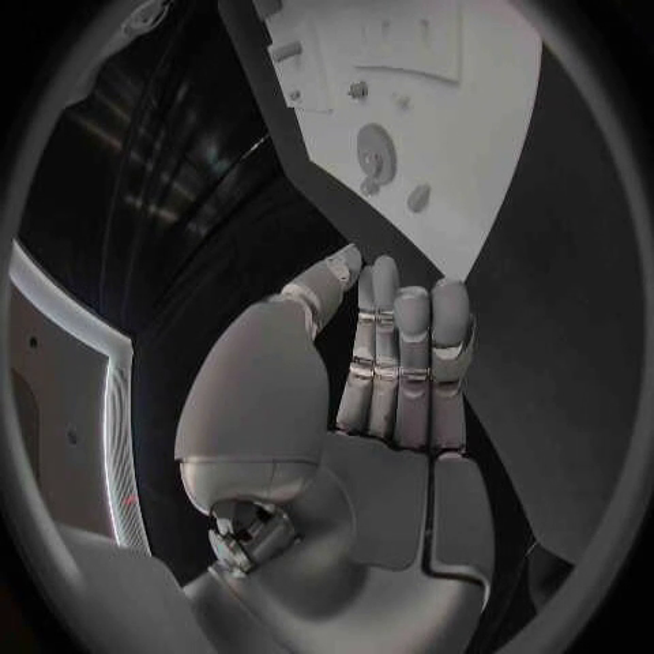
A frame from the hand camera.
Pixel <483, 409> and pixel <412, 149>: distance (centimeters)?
Around 33.1 cm
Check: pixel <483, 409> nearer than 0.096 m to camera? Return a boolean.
False
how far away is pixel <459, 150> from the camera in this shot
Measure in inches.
Around 3.9 in
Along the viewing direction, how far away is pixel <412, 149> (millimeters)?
Around 139 mm
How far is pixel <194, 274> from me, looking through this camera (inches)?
Around 47.1 in
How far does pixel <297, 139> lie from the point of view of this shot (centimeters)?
Around 36.5 cm
